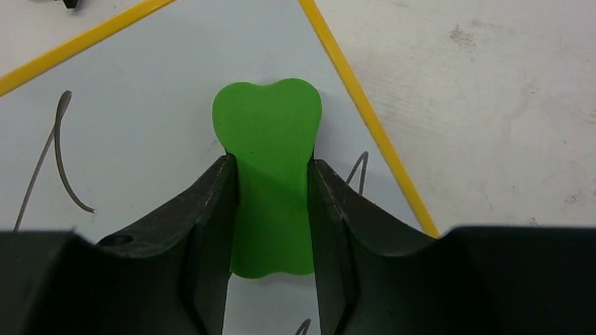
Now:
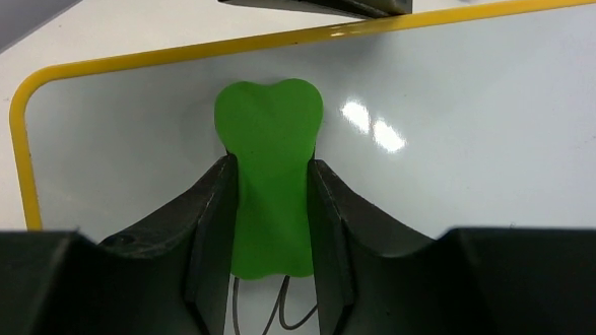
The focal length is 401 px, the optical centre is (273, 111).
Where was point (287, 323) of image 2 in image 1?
out of view
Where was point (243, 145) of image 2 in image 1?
moved
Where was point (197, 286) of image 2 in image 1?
on the gripper
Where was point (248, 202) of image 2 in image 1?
moved
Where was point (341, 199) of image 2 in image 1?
on the gripper
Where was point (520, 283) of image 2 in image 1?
on the gripper
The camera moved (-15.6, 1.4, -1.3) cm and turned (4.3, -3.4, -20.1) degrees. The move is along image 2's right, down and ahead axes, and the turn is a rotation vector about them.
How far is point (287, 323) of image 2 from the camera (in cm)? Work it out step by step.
Match in image 1: out of view, so can't triangulate
Estimated depth ≈ 16.1 cm
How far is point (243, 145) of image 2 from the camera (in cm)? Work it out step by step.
Match in image 1: it moved, so can't triangulate
Estimated depth ≈ 14.1 cm
